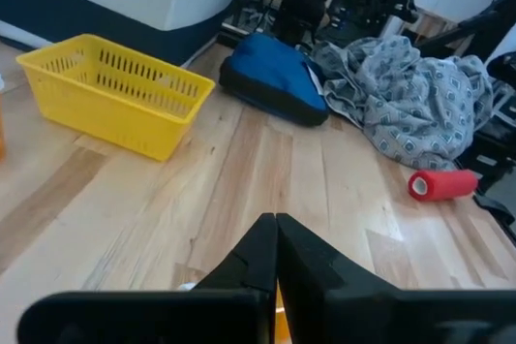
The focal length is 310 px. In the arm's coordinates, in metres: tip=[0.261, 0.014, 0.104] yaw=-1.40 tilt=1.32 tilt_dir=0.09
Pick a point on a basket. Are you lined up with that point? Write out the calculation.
Basket: at (108, 106)
Spot straight below the gripper: below the picture
Offset right in the picture ~ -0.120 m
Offset up in the picture ~ 0.182 m
Picture right, in the arm's axes = (cos(yaw), sin(yaw)) = (cos(-1.40), sin(-1.40)) = (0.170, -0.985)
Picture up, in the arm's axes = (-sin(yaw), cos(yaw)) = (0.985, 0.170)
Move = offset right * picture right + offset up * picture up = -0.120 * (0.170, -0.985) + 0.182 * (0.985, 0.170) = (0.159, 0.149) m
New position = tip + move = (0.261, 0.014) + (0.159, 0.149) = (0.420, 0.163) m
Distance to move = sqrt(0.159**2 + 0.149**2) = 0.218 m
Lined up (within 0.02 m)? 0.218 >= 0.02, so no
